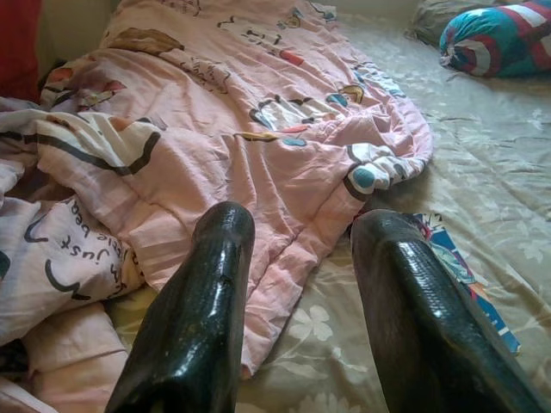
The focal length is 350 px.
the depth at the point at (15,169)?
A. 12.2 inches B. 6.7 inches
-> A
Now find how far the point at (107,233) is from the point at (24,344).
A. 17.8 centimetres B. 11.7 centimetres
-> B
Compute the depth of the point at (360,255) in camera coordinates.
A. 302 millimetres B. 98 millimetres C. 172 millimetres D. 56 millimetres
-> B
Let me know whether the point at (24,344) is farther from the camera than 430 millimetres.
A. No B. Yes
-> A
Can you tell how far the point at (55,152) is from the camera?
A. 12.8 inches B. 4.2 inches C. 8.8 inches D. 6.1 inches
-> A
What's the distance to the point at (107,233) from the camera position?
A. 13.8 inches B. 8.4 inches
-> A
